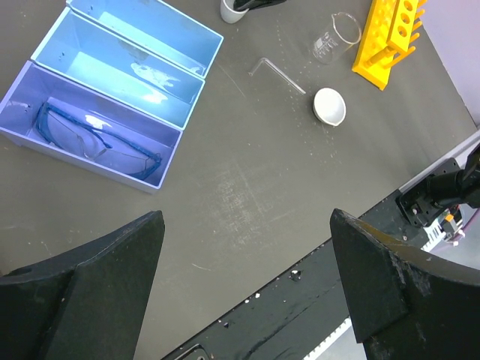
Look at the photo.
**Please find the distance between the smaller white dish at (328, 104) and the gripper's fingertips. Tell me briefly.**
The distance from the fingertips to the smaller white dish at (328, 104) is 16.2 in.

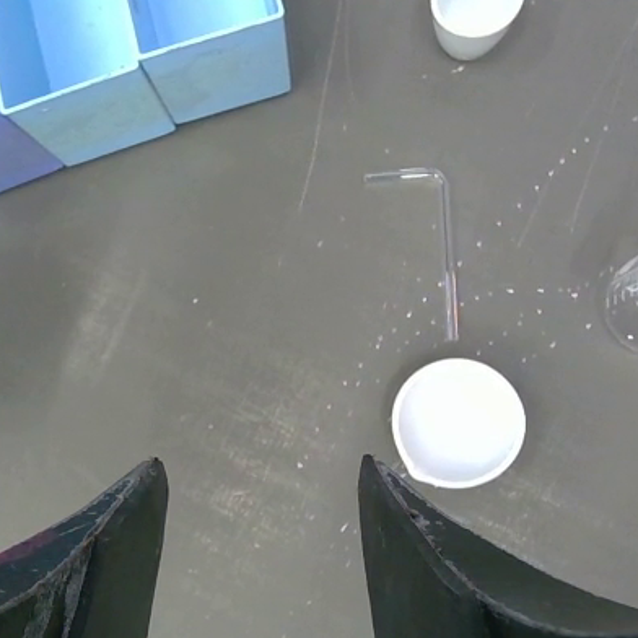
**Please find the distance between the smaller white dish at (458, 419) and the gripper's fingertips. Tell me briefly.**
The distance from the fingertips to the smaller white dish at (458, 419) is 8.1 in.

